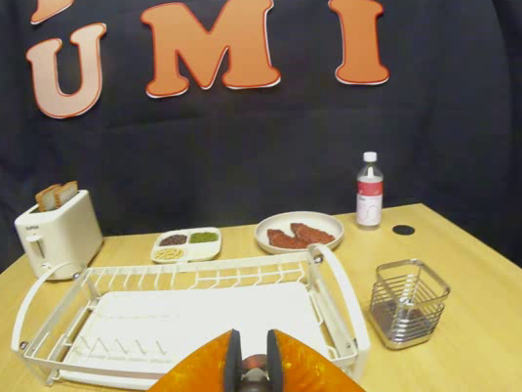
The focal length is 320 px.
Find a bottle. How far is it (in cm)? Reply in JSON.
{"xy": [369, 191], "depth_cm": 64.5}
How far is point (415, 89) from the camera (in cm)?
75.5
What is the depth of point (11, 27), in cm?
63.8
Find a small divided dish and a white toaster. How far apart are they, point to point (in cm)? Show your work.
Small divided dish: at (186, 243), depth ≈ 67.6 cm
White toaster: at (59, 231), depth ≈ 53.2 cm
Difference across the image ≈ 23.2 cm
Depth difference = 67.6 - 53.2 = 14.4 cm
Total distance = √(difference across the image² + depth difference²) = √(23.2² + 14.4²) = 27.3 cm
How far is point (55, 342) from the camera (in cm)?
37.0
